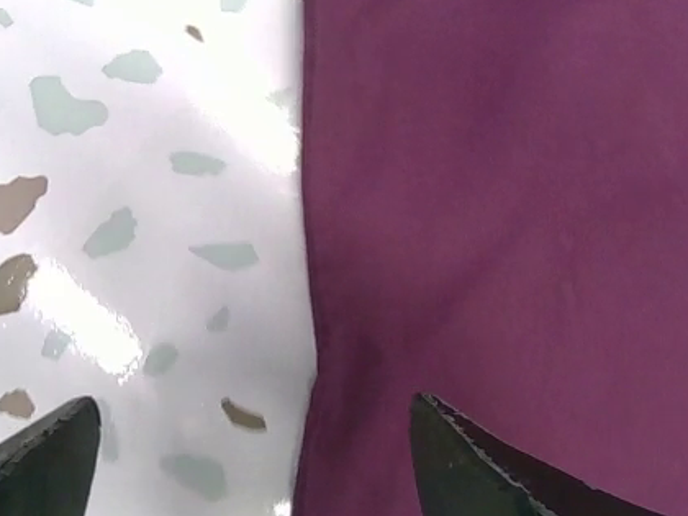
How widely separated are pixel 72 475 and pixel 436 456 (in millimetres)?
73

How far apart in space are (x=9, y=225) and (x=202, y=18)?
7.7cm

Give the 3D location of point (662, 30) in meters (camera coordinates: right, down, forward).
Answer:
(0.083, -0.059, 0.178)

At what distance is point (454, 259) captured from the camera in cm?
17.6

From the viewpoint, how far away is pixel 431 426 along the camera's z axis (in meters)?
0.130

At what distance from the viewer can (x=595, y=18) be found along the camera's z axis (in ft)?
0.581

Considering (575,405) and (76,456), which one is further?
(575,405)

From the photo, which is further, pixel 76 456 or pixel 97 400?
pixel 97 400

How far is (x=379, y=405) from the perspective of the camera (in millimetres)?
176

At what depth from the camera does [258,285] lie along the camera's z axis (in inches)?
6.88

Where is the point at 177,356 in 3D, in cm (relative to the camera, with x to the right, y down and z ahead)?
(-4.6, 2.7, 17.4)

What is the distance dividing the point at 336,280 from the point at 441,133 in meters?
0.048

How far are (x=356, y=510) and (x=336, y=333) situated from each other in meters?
0.051

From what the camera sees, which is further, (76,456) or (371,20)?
(371,20)

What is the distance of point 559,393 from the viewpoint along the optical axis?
0.589 feet

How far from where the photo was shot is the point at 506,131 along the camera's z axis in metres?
0.176

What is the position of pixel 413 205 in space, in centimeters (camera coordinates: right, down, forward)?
(1.8, -1.4, 17.5)

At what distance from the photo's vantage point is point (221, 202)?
17.3 centimetres

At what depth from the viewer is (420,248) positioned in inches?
6.89

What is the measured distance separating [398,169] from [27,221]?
10.3 cm

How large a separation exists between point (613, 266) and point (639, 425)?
4.5 centimetres
